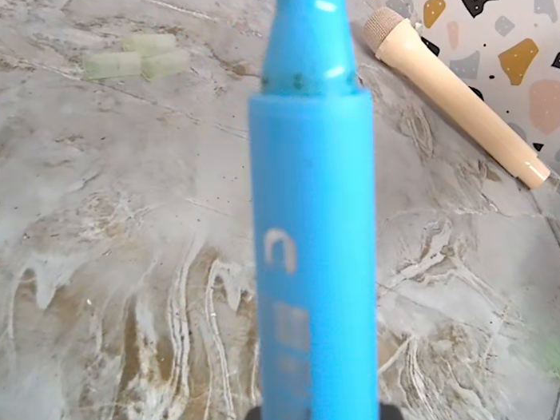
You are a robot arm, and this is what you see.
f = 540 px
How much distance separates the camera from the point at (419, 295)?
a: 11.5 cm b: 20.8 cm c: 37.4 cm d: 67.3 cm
c
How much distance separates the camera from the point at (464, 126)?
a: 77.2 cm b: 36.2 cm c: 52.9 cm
c
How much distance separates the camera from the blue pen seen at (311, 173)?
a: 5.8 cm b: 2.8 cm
a
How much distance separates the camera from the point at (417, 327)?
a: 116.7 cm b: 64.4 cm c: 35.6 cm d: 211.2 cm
c
